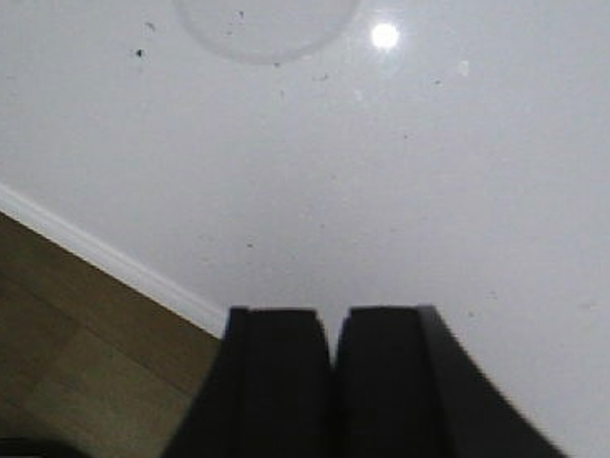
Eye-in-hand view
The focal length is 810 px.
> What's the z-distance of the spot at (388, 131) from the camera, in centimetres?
Depth: 36.1 centimetres.
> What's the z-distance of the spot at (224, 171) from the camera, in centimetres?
Depth: 35.6 centimetres.
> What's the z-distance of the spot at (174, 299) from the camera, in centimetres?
Depth: 33.8 centimetres.
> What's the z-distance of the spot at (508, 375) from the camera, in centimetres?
Depth: 32.3 centimetres.
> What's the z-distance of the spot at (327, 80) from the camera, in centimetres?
Depth: 37.1 centimetres.
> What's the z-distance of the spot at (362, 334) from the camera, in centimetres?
Depth: 11.1 centimetres.
